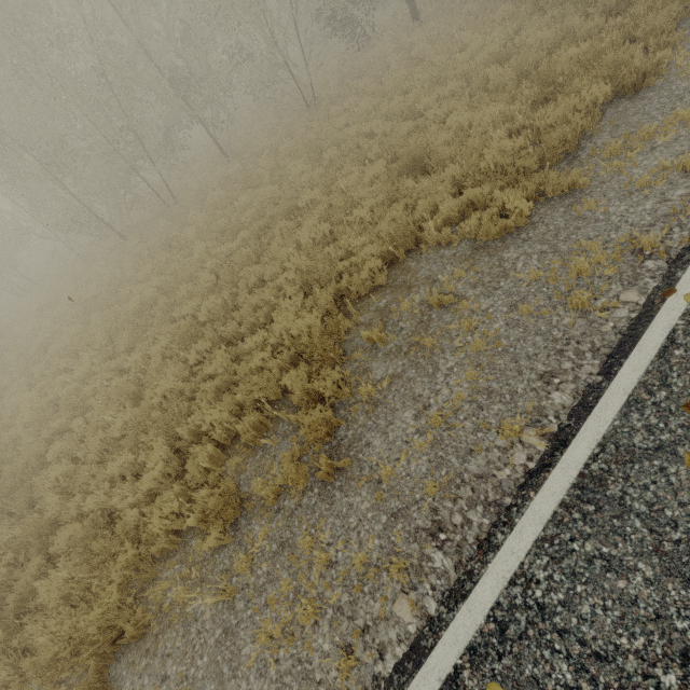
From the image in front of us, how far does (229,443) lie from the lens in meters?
5.72

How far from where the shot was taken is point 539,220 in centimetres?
522

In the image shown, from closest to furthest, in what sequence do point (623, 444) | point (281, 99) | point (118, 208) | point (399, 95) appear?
point (623, 444) → point (399, 95) → point (118, 208) → point (281, 99)

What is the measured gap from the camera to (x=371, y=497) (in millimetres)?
3879

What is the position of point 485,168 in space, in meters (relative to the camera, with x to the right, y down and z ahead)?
(2.45, -3.07, 6.01)

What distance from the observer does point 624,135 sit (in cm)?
546

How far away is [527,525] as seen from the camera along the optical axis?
2.93m

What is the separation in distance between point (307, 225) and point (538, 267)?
16.9 feet

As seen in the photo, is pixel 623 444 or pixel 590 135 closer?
pixel 623 444

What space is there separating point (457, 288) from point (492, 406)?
2.03 metres

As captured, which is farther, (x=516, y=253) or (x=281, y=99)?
(x=281, y=99)

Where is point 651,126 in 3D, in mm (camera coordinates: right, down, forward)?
(4702, -3347, 5289)

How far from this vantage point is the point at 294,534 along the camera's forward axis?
4.05 metres

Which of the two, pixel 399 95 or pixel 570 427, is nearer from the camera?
pixel 570 427

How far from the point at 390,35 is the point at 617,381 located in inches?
795

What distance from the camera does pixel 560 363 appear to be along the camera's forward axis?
3.77 metres

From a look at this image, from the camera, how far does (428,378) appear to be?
446cm

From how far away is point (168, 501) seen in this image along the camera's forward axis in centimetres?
512

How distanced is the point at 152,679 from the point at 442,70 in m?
14.5

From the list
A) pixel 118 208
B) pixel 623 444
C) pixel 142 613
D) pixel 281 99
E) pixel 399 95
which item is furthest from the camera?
pixel 281 99

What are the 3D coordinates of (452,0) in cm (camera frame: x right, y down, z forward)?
(487, -1565, 1567)

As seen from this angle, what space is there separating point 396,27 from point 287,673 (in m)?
22.9

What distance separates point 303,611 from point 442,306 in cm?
405
